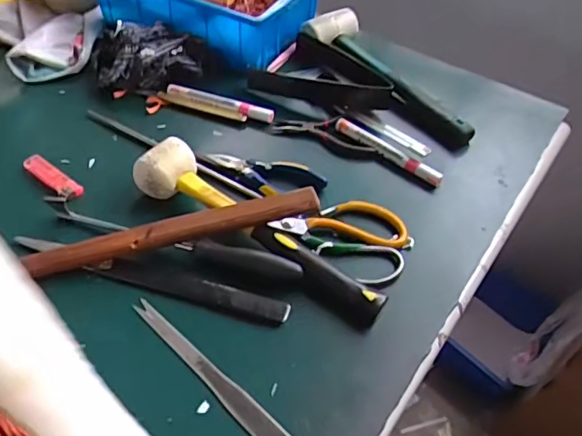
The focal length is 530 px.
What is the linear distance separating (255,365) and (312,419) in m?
0.062

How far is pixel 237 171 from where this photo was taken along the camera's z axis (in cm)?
57.9

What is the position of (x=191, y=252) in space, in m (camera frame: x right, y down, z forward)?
(-0.093, 0.032, 0.490)

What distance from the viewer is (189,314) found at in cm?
46.4

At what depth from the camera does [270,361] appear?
1.440 ft

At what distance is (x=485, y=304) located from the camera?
1337 mm

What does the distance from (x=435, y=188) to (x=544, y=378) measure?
23.72 inches

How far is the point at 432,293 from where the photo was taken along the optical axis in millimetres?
512

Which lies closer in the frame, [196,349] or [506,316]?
[196,349]

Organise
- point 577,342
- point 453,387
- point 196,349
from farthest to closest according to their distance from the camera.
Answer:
point 453,387 > point 577,342 > point 196,349

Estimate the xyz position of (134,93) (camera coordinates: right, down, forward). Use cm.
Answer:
(-20.3, -16.0, 67.7)

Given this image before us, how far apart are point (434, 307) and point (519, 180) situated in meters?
0.208

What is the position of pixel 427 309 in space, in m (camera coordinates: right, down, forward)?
(0.128, 0.085, 0.500)

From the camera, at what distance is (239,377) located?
1.410 feet

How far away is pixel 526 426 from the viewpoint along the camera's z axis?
3.568 feet

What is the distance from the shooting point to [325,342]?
46.0 centimetres

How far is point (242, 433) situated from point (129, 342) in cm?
12.3

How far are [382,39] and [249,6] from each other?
1.443 feet

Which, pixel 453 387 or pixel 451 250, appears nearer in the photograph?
pixel 451 250

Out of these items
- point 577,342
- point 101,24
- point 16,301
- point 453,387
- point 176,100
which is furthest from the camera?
point 453,387

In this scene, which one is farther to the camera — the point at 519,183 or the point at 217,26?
the point at 217,26

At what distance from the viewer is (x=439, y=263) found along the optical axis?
52.9cm

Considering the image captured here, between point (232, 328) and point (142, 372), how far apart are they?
0.081 metres
